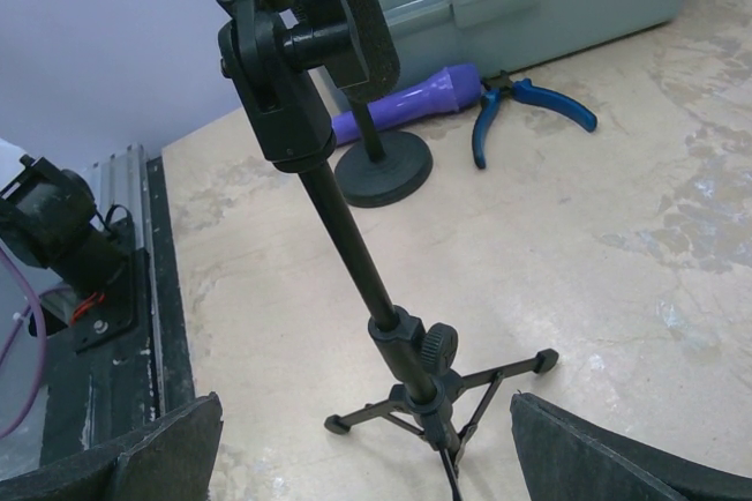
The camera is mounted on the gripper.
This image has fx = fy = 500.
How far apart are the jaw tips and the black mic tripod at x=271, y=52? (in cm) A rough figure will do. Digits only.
10
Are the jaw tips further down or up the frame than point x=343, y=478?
up
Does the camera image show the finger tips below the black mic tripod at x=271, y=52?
yes
